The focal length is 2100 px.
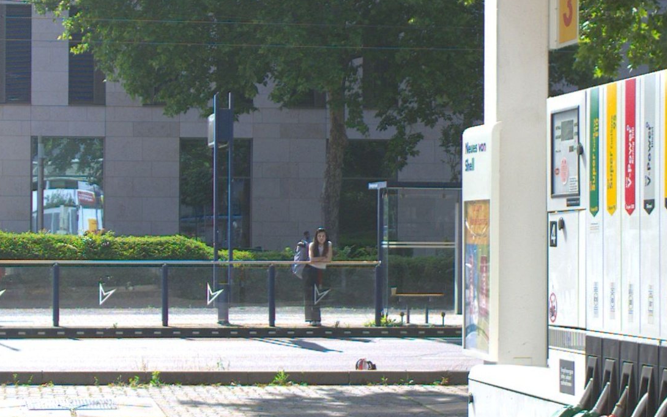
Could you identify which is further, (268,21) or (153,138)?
(153,138)

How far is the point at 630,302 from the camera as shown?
587 centimetres

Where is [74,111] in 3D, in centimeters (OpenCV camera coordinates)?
(-874, -324, 7044)

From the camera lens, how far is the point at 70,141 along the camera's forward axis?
7070cm

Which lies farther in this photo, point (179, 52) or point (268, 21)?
point (179, 52)

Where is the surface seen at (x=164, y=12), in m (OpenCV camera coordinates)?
(-4.73, -5.43, 58.43)

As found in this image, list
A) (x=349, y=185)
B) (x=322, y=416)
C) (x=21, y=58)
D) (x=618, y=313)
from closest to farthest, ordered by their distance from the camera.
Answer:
(x=618, y=313) → (x=322, y=416) → (x=349, y=185) → (x=21, y=58)

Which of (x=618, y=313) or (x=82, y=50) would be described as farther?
(x=82, y=50)

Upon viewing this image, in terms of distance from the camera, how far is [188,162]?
233ft

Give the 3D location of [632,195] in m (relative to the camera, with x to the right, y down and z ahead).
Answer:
(0.83, -0.04, 5.88)

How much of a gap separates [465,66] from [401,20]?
2.65m

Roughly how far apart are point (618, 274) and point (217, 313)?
31.3m

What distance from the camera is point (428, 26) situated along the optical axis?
2228 inches

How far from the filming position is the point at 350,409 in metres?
18.5

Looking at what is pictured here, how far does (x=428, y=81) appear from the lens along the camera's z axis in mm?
61522

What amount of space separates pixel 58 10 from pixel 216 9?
4.29 metres

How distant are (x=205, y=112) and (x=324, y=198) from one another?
4975 mm

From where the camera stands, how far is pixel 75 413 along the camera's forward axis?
17.7 meters

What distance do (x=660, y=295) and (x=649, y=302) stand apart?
0.09 metres

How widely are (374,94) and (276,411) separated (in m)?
39.8

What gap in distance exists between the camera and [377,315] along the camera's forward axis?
3732 centimetres

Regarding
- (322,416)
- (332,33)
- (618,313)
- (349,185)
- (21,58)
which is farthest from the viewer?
(21,58)

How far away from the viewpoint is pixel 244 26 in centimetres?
5751
